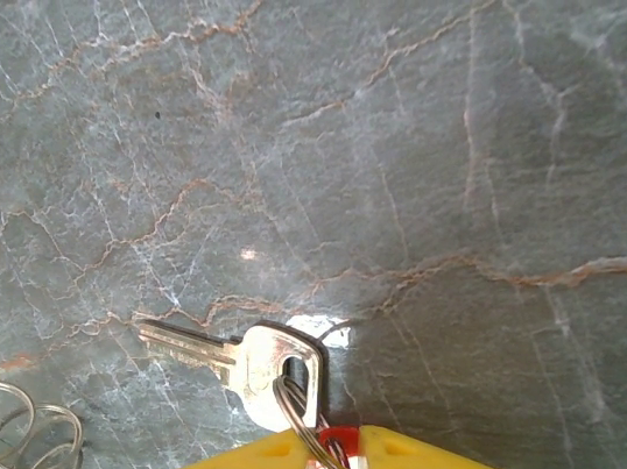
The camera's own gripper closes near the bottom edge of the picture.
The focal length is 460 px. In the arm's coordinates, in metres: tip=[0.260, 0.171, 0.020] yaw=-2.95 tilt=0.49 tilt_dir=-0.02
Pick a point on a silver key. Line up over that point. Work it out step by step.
Silver key: at (245, 366)
Going straight down, the gripper lands at: (341, 443)
Offset right in the image ≈ -0.027 m
Offset up in the image ≈ 0.009 m
Image right, in the arm's axes = (cos(yaw), sin(yaw)) = (cos(-2.95), sin(-2.95)) = (-0.982, -0.190)
Image up, in the arm's axes = (-sin(yaw), cos(yaw)) = (0.190, -0.982)
Move = offset right × image right + offset up × image up = -0.027 × (-0.982, -0.190) + 0.009 × (0.190, -0.982) = (0.028, -0.004) m
Goal = tip + move = (0.260, 0.171) + (0.028, -0.004) = (0.288, 0.167) m
Distance to move = √(0.028² + (-0.004)²) = 0.028 m
Already lined up (within 0.02 m)? 0.028 ≥ 0.02, so no
